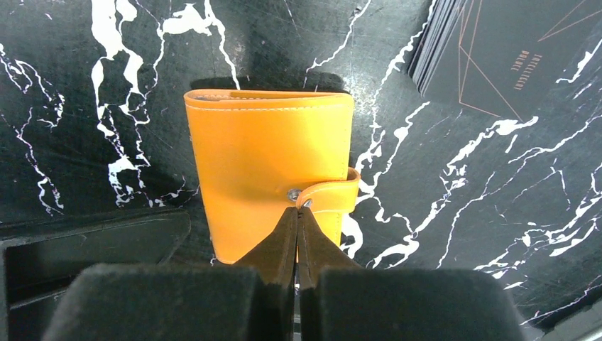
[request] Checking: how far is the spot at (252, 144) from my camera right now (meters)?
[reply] Seen from the camera, the spot at (252, 144) lies at a depth of 0.138m.
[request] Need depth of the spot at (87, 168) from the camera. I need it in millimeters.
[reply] The spot at (87, 168) has a depth from the camera of 163mm.
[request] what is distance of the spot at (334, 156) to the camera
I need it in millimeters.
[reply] The spot at (334, 156) lies at roughly 147mm from the camera.
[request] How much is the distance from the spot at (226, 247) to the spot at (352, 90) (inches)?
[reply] As the crow flies, the spot at (226, 247) to the spot at (352, 90) is 4.3in.
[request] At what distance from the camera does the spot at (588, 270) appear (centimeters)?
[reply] Relative to the camera, the spot at (588, 270) sits at a depth of 24.0cm.
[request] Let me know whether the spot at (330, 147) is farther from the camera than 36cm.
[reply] No
